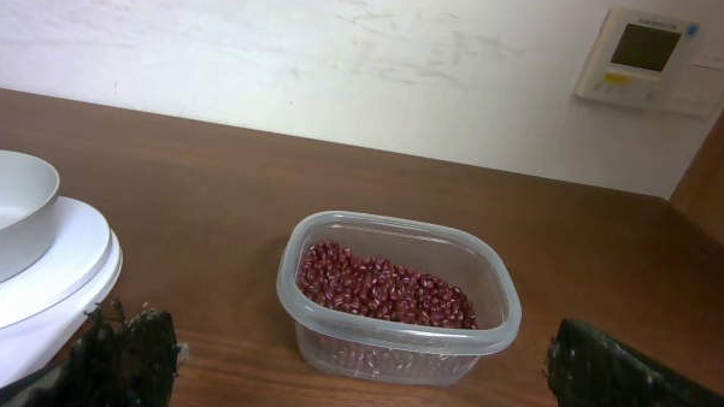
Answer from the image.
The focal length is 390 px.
My fingers vs the bowl at (23, 178): how far apart, left to right?
(A) right 0.258 m
(B) left 0.258 m
-> (B)
Say the depth of the bowl at (23, 178).
(A) 0.287 m
(B) 0.153 m
-> (A)
